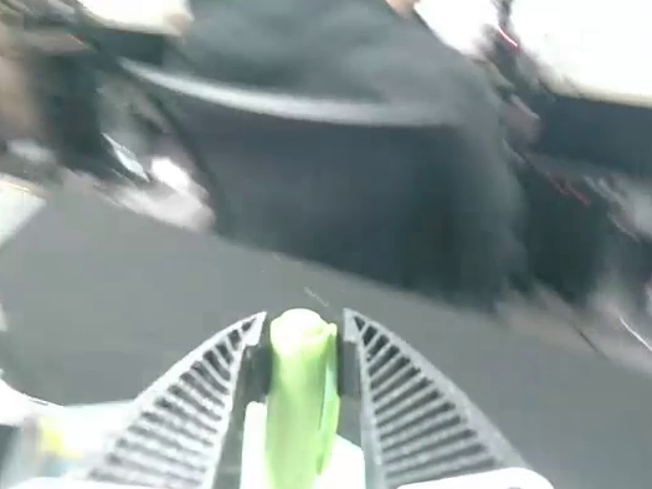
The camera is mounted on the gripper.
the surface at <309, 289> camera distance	56.3 cm
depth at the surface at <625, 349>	140.6 cm
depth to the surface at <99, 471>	8.0 cm
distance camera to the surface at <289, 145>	65.8 cm
